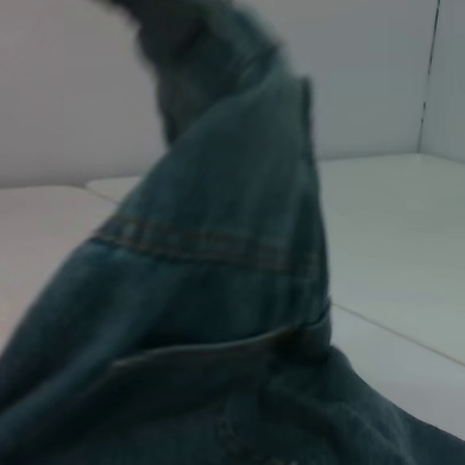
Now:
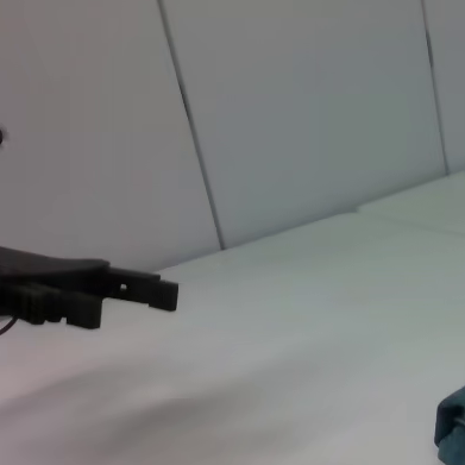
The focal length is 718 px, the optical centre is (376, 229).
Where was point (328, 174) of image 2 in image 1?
[51, 126]
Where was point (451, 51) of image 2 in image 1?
[257, 16]
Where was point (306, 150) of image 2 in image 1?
[23, 84]
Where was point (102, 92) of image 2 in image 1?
out of view
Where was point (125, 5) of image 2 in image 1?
out of view
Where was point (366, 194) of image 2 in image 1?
[103, 166]
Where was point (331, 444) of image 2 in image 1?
out of view
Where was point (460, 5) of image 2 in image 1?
out of view
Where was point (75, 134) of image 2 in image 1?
out of view
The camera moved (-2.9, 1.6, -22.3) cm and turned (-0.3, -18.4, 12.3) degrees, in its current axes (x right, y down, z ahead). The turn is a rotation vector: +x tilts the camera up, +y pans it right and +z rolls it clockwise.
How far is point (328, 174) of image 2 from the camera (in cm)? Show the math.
In image 1: (51, 126)
Lens distortion: too large to triangulate
Estimated depth ≈ 103.8 cm
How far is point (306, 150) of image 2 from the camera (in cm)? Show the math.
In image 1: (23, 84)
Lens distortion: too large to triangulate
Estimated depth ≈ 101.4 cm
